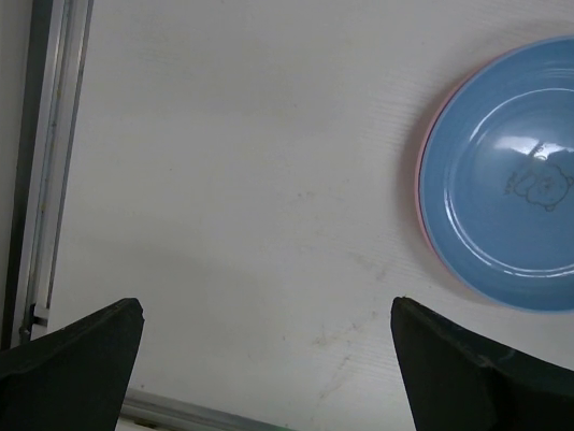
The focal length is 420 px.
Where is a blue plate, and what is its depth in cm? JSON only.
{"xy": [520, 173], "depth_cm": 32.2}
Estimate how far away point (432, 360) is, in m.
0.110
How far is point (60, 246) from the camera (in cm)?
37.2
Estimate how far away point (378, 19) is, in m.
0.321
